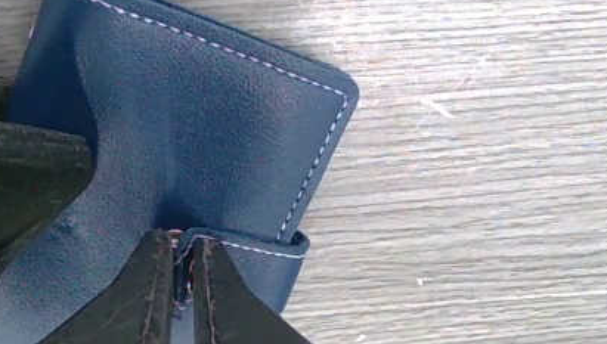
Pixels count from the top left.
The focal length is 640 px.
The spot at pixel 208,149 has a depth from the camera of 14.9 centimetres.
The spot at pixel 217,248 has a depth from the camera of 13.4 centimetres.
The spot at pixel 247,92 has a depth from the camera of 14.7 centimetres.
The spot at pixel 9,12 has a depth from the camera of 13.7 centimetres.
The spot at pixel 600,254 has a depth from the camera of 20.3 centimetres.
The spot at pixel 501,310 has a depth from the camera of 20.2 centimetres.
